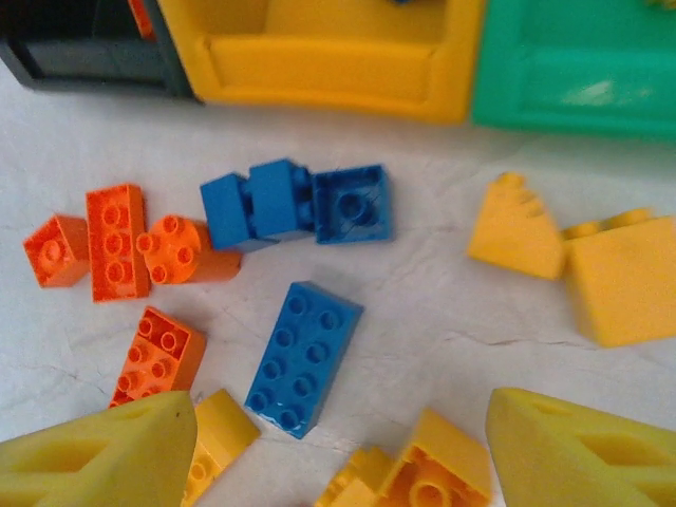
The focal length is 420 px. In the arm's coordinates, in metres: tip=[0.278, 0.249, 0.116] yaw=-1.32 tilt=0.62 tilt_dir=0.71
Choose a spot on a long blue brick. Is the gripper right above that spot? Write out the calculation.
Long blue brick: pixel (304, 357)
Where the gripper would land: (406, 349)
Error right in the image ≈ -0.041 m
Error up in the image ≈ -0.002 m
Image right, in the arm's axes = (cos(yaw), sin(yaw)) = (cos(-1.32), sin(-1.32)) = (0.248, -0.969)
Image up, in the arm's axes = (-sin(yaw), cos(yaw)) = (0.969, 0.248)
Move = error right × image right + error up × image up = -0.041 × (0.248, -0.969) + (-0.002) × (0.969, 0.248) = (-0.012, 0.039) m
New position = tip + move = (0.278, 0.249) + (-0.012, 0.039) = (0.266, 0.288) m
Distance to move = √((-0.012)² + 0.039²) = 0.041 m
Lined up (within 0.02 m)? 0.041 ≥ 0.02, so no
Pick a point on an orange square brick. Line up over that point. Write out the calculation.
Orange square brick: pixel (158, 357)
Where the gripper would land: (406, 349)
Error right in the image ≈ -0.123 m
Error up in the image ≈ -0.007 m
Image right, in the arm's axes = (cos(yaw), sin(yaw)) = (cos(-1.32), sin(-1.32)) = (0.248, -0.969)
Image up, in the arm's axes = (-sin(yaw), cos(yaw)) = (0.969, 0.248)
Move = error right × image right + error up × image up = -0.123 × (0.248, -0.969) + (-0.007) × (0.969, 0.248) = (-0.037, 0.117) m
New position = tip + move = (0.278, 0.249) + (-0.037, 0.117) = (0.241, 0.366) m
Distance to move = √((-0.037)² + 0.117²) = 0.123 m
Lined up before moving (within 0.02 m)? 0.123 ≥ 0.02, so no
